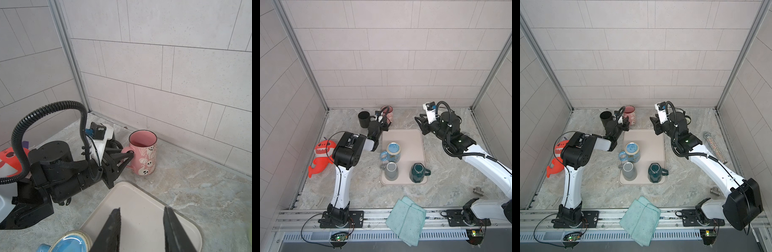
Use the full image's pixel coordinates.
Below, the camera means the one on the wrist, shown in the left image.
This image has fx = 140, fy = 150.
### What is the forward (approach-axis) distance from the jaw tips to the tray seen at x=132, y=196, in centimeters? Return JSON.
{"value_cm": 24.9}

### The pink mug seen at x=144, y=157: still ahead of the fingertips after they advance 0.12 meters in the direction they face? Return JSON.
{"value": true}

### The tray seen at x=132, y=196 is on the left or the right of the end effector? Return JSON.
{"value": "left"}

